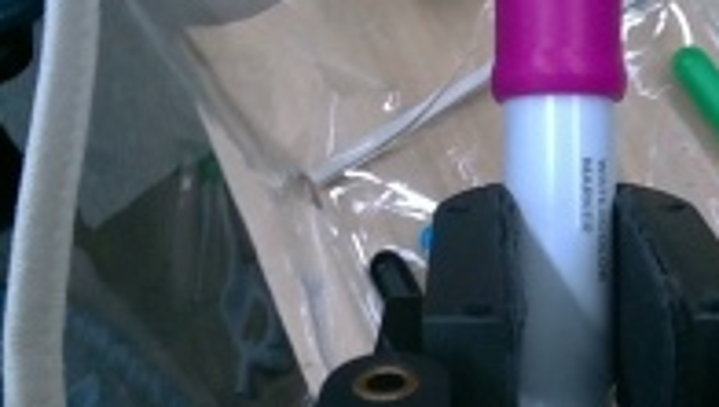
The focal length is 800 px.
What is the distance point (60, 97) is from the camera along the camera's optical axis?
14.9 cm

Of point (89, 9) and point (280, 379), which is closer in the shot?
point (89, 9)

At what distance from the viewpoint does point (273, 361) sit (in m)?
0.373

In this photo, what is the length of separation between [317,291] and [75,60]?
20.5cm

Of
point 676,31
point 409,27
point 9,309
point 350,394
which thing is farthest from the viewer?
point 409,27

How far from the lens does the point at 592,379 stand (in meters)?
0.094

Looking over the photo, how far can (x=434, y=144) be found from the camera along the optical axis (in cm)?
34.9

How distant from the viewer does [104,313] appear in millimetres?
417

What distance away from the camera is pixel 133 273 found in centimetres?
42.0

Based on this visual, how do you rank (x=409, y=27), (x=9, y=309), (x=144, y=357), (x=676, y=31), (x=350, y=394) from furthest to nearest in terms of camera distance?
(x=144, y=357) > (x=409, y=27) > (x=676, y=31) > (x=9, y=309) > (x=350, y=394)

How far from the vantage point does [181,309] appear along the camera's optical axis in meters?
0.406

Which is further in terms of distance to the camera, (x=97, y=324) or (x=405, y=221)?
(x=97, y=324)

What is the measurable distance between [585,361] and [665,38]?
28.0 centimetres

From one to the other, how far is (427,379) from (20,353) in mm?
92

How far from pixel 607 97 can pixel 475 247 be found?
3.2 centimetres

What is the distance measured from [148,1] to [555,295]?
0.464ft

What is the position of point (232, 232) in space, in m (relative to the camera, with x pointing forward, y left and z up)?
(0.386, 0.057, -0.014)

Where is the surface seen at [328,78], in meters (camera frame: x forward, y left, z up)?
(0.374, 0.013, 0.057)

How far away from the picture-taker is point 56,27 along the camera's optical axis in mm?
150

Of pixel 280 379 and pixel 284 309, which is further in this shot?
pixel 280 379

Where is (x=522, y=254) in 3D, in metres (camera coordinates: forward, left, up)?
(0.100, -0.021, -0.007)

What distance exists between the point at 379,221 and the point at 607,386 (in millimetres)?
252

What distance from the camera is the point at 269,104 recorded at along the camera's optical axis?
37.7cm
